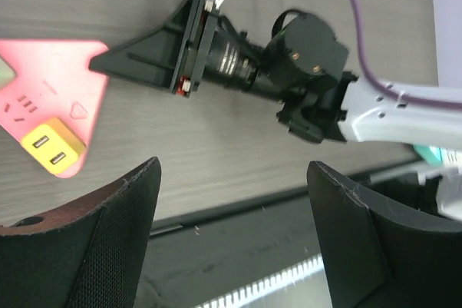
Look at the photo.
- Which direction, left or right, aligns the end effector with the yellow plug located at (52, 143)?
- left
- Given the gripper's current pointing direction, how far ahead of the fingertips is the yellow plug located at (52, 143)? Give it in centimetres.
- 7.0 centimetres
